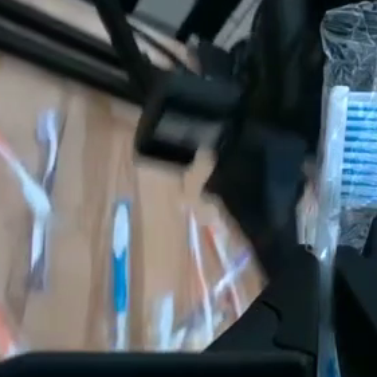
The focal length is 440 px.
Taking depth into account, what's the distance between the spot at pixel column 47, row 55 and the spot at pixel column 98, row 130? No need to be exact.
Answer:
~97 mm
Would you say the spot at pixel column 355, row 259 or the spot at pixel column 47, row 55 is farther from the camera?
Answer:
The spot at pixel column 47, row 55
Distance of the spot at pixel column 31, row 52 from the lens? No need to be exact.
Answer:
~497 mm
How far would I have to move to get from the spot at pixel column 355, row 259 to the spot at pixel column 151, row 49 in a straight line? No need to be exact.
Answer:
~581 mm
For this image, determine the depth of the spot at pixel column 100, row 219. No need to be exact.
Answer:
~424 mm
